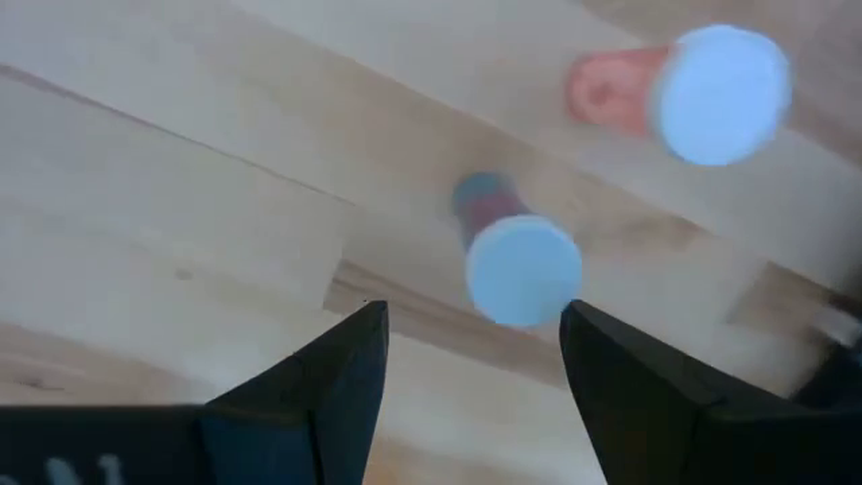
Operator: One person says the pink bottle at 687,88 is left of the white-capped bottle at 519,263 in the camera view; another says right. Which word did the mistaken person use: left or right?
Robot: left
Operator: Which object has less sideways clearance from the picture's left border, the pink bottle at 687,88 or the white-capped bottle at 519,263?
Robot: the white-capped bottle
